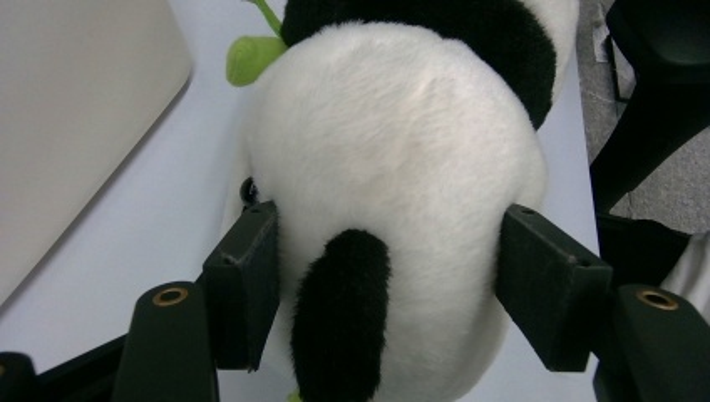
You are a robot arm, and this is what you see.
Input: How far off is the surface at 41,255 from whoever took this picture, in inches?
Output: around 7.8 in
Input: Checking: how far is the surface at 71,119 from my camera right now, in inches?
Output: around 7.2 in
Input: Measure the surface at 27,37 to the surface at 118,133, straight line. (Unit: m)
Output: around 0.070 m
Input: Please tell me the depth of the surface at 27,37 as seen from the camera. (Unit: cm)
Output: around 15.0 cm
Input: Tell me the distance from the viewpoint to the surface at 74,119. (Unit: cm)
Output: around 18.4 cm
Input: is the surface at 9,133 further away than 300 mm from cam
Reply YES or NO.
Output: NO
